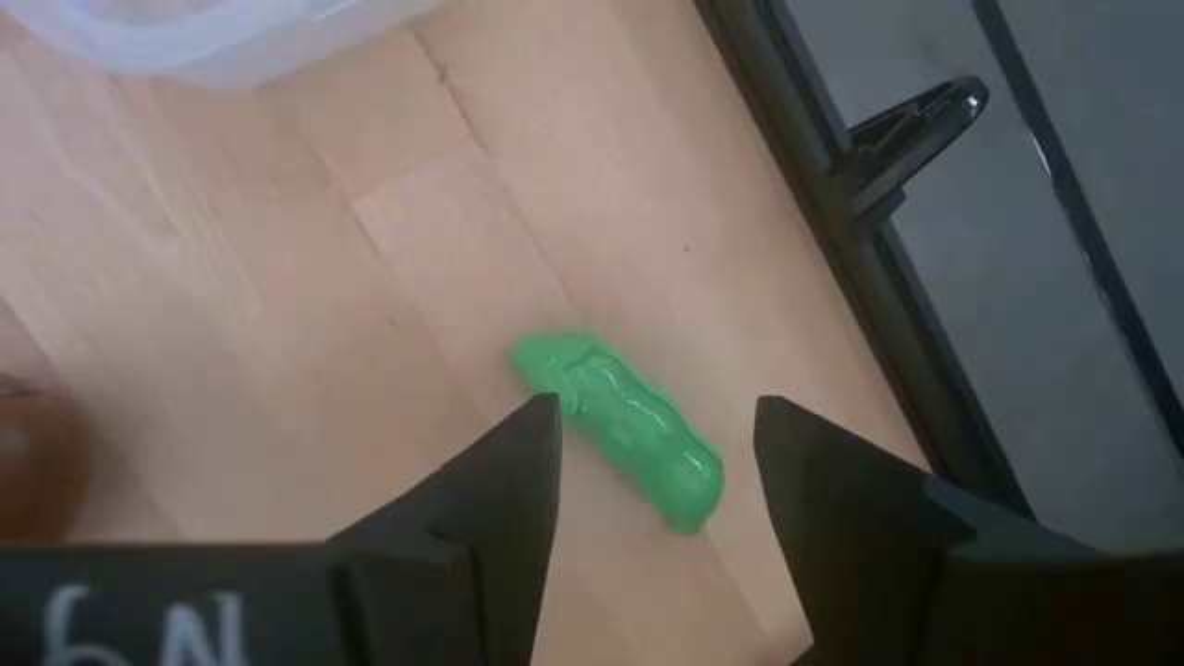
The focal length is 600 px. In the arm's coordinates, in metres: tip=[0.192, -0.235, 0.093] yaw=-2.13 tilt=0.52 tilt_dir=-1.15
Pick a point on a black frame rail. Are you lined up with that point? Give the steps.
Black frame rail: pixel (870, 278)
Spot straight below the gripper: (550, 407)
Error right in the picture ≈ 0.125 m
Error up in the picture ≈ 0.046 m
Picture right, in the arm's axes = (cos(yaw), sin(yaw)) = (cos(-2.13), sin(-2.13)) = (-0.531, -0.848)
Picture up, in the arm's axes = (-sin(yaw), cos(yaw)) = (0.848, -0.531)
Move = error right × picture right + error up × picture up = 0.125 × (-0.531, -0.848) + 0.046 × (0.848, -0.531) = (-0.027, -0.130) m
Target = tip + move = (0.192, -0.235) + (-0.027, -0.130) = (0.165, -0.365) m
Length of the move = √((-0.027)² + (-0.130)²) = 0.133 m
Lined up (within 0.02 m)? 0.133 ≥ 0.02, so no
